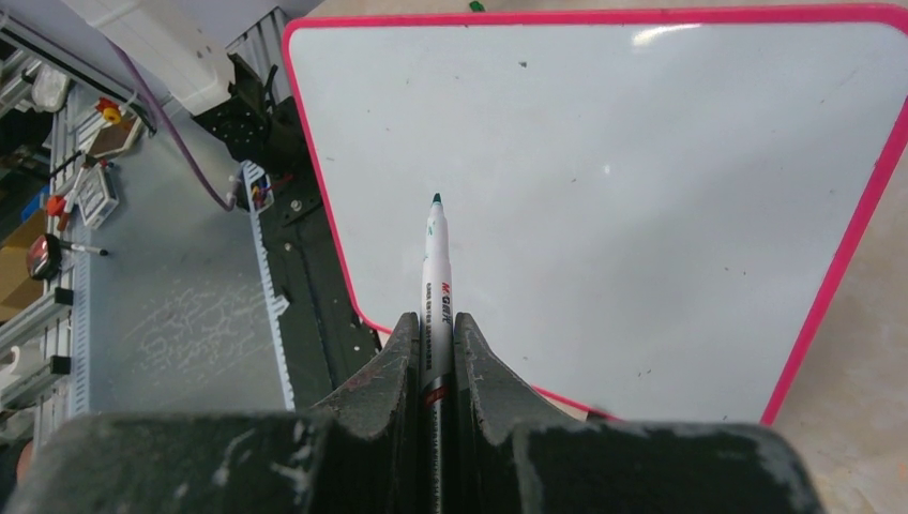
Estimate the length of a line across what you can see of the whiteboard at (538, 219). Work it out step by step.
True size ≈ 35.2 cm
Edge pixels: (332, 224), (871, 213)
Apparent size = √((871 − 332)² + (224 − 213)²) = 539 px
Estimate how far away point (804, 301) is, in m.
0.229
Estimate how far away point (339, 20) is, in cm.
29.0
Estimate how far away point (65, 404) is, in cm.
67.7
